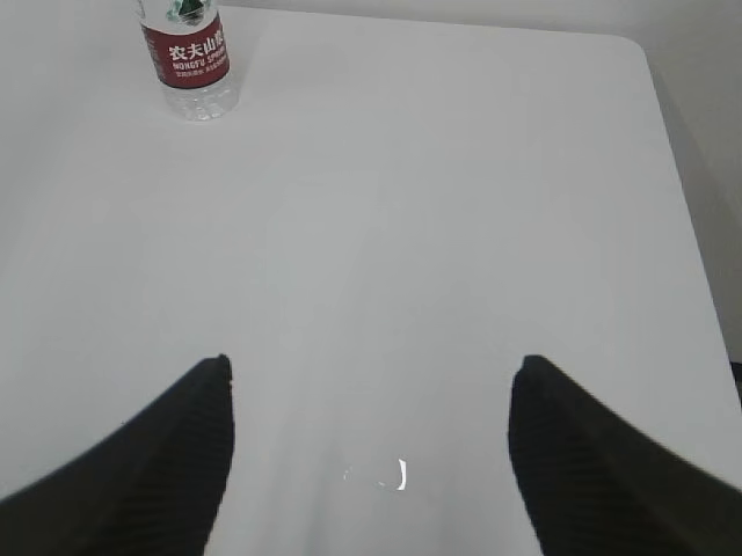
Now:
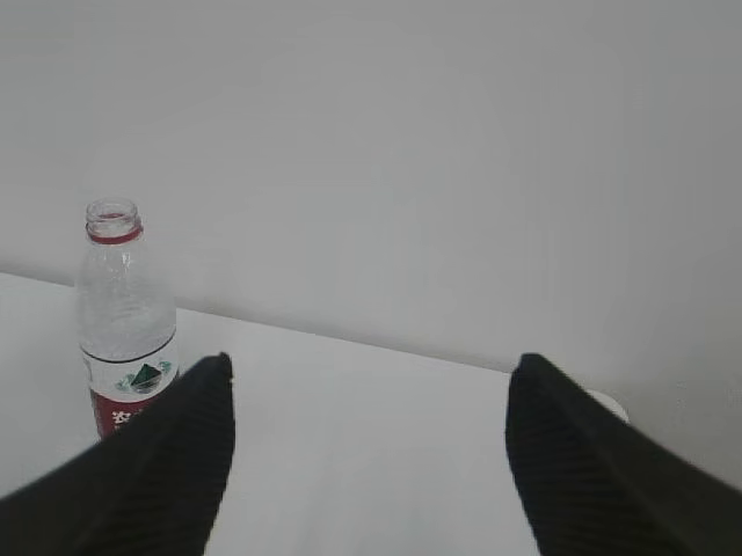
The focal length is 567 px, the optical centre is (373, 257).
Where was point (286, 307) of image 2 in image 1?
out of view
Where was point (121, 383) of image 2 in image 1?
[170, 13]
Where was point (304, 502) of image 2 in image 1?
[346, 129]
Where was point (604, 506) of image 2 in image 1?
on the gripper
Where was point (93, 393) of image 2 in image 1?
[146, 30]
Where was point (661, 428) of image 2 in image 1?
[675, 70]
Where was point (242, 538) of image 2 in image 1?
[299, 153]
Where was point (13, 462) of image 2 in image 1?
[94, 118]
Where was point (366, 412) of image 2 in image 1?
[394, 67]
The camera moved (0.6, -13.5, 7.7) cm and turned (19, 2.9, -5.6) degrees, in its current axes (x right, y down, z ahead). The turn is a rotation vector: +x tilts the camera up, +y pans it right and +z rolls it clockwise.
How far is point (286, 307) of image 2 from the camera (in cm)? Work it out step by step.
Same point in image 1: out of view, so can't triangulate
Estimated depth ≈ 61.2 cm
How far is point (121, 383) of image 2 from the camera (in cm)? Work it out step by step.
Same point in image 1: (170, 13)
Lens distortion: small
With the camera's turn undone = (170, 13) rotated by (-19, -2.9, 5.6) degrees = (170, 194)
Disparity in y = 194 - 383 = -189 px
Pixels from centre = 194 - 257 = -63 px
Depth = (focal length × move down - pixels from centre × move ahead) / disparity = (567 × (-13.5) - (-63) × 7.7) / (-189) = (-7654.5 - (-485.1)) / (-189) = -7169.4 / (-189) = 37.9 cm
